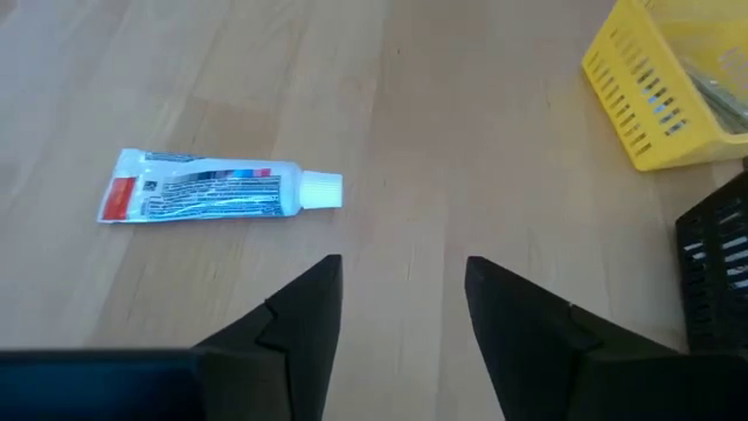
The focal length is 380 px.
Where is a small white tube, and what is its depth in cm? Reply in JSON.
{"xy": [167, 186], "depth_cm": 16.5}
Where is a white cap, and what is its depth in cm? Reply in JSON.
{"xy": [320, 191], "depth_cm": 17.3}
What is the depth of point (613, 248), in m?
0.214
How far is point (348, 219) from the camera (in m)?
0.185
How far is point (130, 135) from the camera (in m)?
0.177
